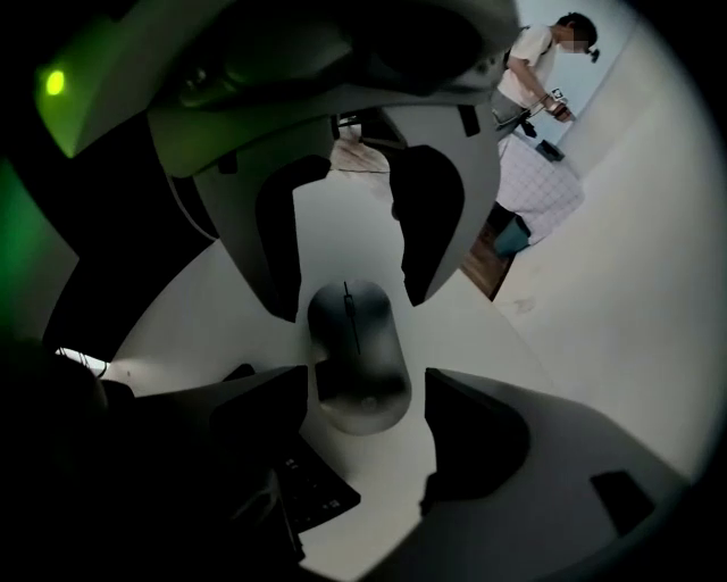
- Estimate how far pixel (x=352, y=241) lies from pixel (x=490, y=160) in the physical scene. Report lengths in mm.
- around 120 mm
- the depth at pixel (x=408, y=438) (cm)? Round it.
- around 10 cm
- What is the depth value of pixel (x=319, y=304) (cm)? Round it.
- around 11 cm
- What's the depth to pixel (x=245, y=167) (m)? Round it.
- around 0.05 m
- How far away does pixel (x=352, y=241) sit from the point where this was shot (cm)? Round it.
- around 15 cm
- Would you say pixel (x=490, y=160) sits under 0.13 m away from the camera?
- yes
